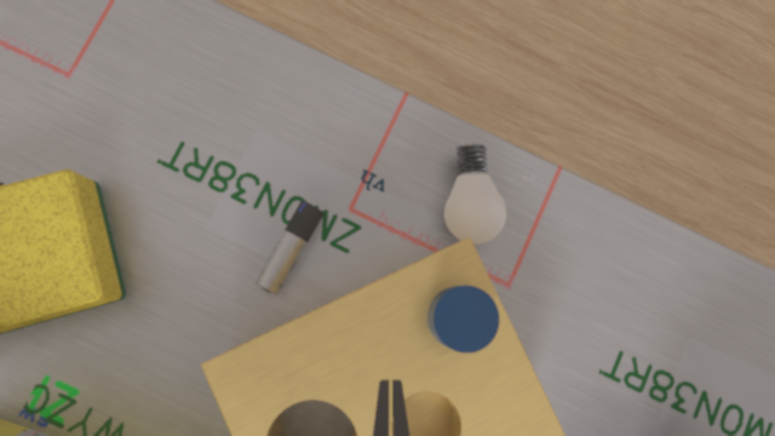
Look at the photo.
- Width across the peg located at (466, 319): 2.7 cm
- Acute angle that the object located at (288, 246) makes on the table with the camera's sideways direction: 61°
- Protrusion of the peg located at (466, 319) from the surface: 1.8 cm
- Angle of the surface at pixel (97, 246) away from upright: 0°
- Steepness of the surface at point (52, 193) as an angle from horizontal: 0°
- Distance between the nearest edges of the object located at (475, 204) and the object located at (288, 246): 6.5 cm
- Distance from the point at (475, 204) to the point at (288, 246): 9.9 cm
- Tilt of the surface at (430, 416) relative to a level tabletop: 0°
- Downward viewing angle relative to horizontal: 82°
